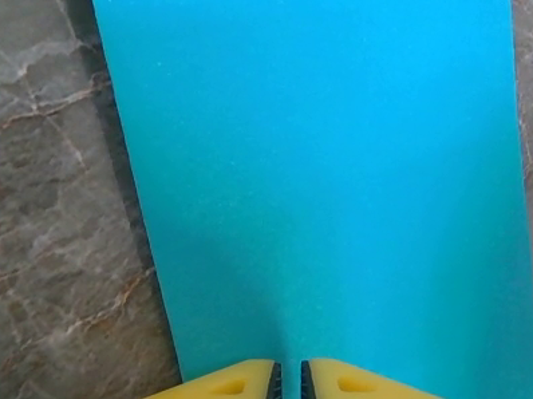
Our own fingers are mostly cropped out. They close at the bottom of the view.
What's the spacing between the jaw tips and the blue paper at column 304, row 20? The gap between the jaw tips and the blue paper is about 6.4 centimeters.
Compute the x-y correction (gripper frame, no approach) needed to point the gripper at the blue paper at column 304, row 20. In the gripper's own frame, pointing the fingers straight at the blue paper at column 304, row 20 calls for a shift of 0.2 centimeters right and 5.8 centimeters up.
